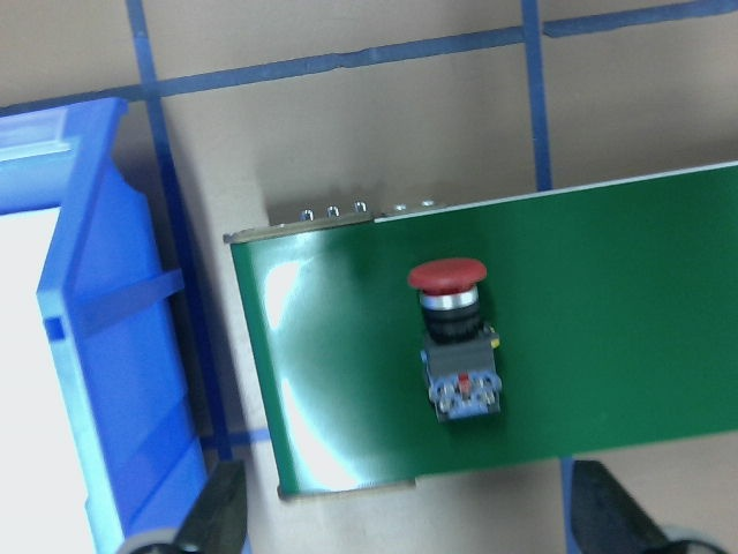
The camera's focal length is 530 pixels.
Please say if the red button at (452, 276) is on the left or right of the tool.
Easy: right.
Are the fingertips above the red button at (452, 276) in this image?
No.
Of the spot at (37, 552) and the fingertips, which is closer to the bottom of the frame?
The spot at (37, 552) is closer to the bottom edge than the fingertips.
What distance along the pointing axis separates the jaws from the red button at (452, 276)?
About 0.121 meters.
